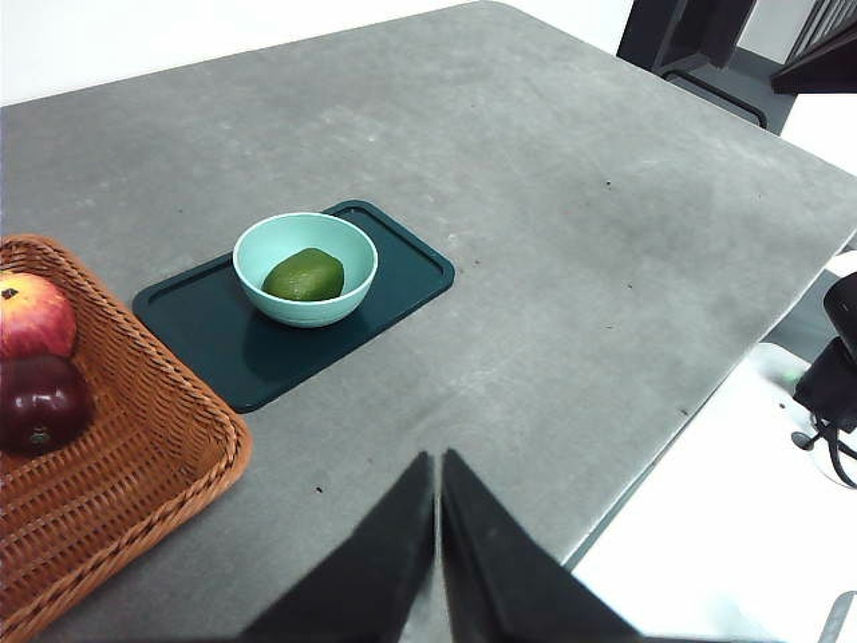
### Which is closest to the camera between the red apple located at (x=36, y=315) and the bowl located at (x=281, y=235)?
red apple

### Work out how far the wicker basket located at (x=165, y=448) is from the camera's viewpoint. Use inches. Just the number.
16.8

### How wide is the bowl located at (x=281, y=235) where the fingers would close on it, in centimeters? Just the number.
11.6

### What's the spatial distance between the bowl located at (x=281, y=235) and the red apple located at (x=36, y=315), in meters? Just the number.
0.202

